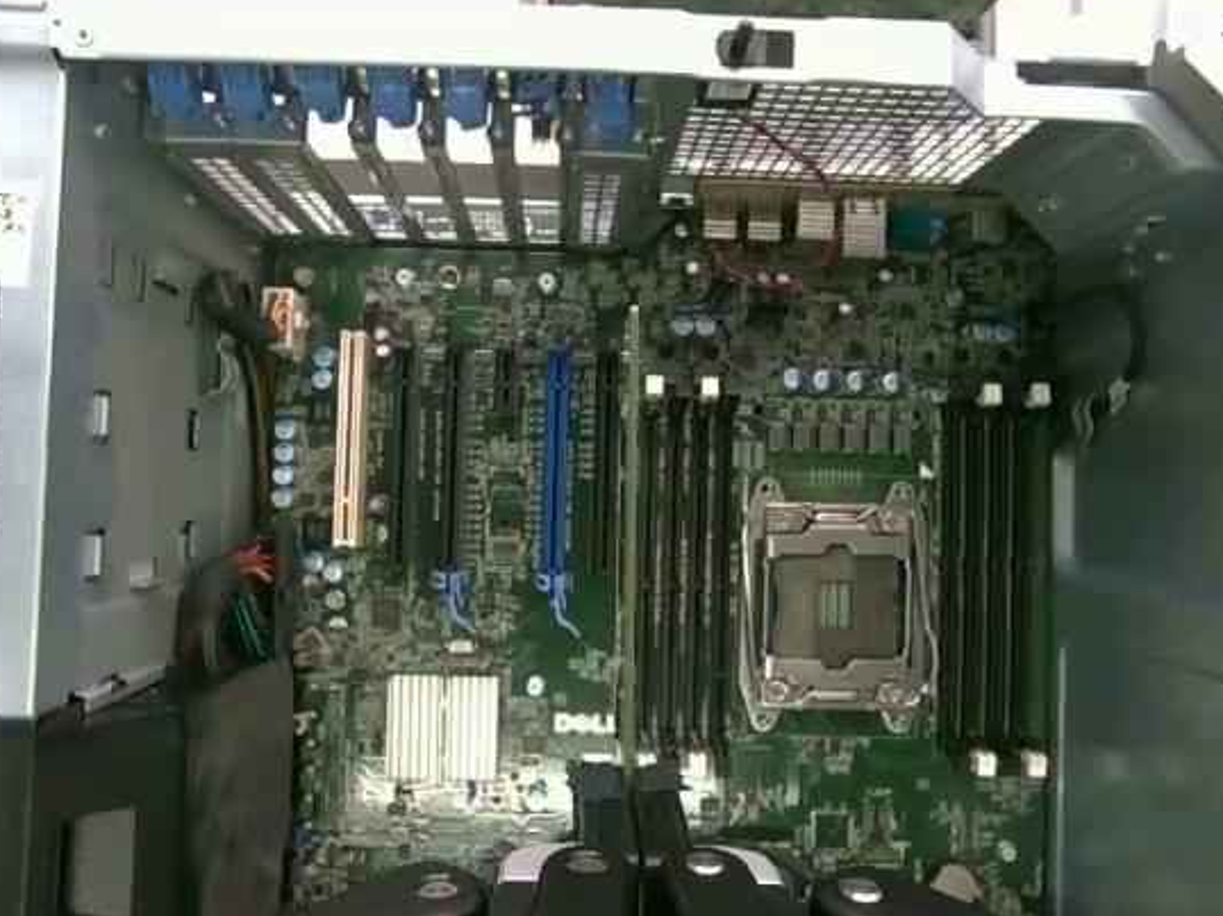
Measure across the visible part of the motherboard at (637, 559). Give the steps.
Actual size ~ 30.9 cm
Endpoints: (299, 561), (1047, 557)
Size in the image = sqrt((1047 - 299)**2 + (561 - 557)**2) = 748 px
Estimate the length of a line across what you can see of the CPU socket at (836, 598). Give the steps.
Actual size ~ 8.2 cm
Endpoints: (836, 505), (836, 708)
Size in the image = 708 - 505 = 203 px
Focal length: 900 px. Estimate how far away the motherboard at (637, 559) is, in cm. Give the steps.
Depth = focal length * actual size / size in the image = 900 * 30.9 / 748 = 37.2 cm
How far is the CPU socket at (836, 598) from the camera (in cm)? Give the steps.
Depth = focal length * actual size / size in the image = 900 * 8.2 / 203 = 36.4 cm
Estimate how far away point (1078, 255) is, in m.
0.354
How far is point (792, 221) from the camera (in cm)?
36.6
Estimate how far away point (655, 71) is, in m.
0.224
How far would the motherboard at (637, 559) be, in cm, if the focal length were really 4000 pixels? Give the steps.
Depth = focal length * actual size / size in the image = 4000 * 30.9 / 748 = 165.2 cm
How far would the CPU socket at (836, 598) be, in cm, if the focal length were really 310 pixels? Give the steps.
Depth = focal length * actual size / size in the image = 310 * 8.2 / 203 = 12.5 cm
